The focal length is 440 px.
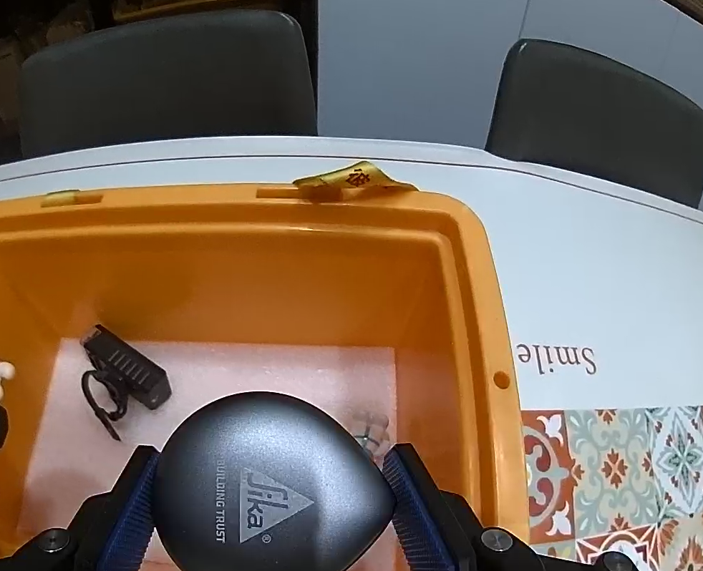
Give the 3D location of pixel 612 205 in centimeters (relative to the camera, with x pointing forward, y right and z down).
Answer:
(46.8, 32.2, -10.5)

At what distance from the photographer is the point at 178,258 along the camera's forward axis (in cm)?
22.1

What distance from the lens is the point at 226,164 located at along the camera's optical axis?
0.430 meters

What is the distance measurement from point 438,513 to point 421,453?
14.0 cm

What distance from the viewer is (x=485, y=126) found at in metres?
0.905

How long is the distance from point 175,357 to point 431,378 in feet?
0.590

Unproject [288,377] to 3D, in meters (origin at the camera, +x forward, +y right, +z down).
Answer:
(0.290, -0.042, 0.062)

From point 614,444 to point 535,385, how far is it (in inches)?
3.51

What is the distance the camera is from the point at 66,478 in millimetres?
230

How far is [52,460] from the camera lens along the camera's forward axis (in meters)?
0.235

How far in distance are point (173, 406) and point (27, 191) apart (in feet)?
1.124

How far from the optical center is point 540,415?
307 mm

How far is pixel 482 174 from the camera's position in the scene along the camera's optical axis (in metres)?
0.458

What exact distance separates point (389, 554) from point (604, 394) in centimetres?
22.5

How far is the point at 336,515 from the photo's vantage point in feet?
0.296

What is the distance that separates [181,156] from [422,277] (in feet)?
1.067

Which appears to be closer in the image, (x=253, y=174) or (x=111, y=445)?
(x=111, y=445)

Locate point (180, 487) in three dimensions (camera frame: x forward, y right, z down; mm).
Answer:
(89, -39, 47)

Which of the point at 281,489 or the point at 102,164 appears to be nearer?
the point at 281,489

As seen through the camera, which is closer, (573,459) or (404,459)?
(404,459)

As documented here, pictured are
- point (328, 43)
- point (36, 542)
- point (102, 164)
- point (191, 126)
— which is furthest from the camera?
point (328, 43)

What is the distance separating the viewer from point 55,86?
0.414 metres

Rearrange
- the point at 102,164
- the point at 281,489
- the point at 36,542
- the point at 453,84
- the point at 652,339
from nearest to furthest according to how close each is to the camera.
the point at 36,542, the point at 281,489, the point at 652,339, the point at 102,164, the point at 453,84
